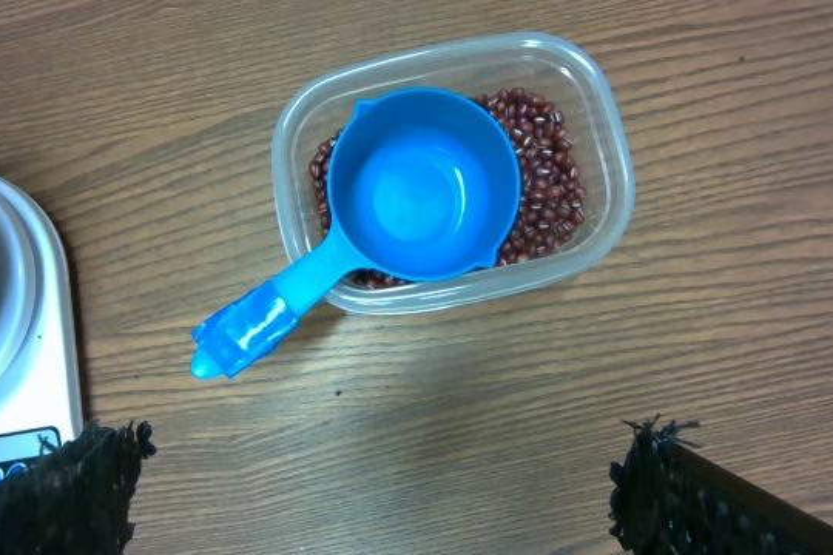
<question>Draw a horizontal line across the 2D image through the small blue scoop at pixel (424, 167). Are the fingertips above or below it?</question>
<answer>Below.</answer>
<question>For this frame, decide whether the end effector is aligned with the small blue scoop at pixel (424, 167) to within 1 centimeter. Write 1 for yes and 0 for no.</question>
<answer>0</answer>
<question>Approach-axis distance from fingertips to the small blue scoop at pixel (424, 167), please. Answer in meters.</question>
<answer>0.191 meters.</answer>
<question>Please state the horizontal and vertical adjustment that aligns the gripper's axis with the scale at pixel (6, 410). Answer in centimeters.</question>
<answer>21.2 centimeters left; 11.3 centimeters down.</answer>
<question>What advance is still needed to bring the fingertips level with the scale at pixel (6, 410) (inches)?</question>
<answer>5.8 inches.</answer>
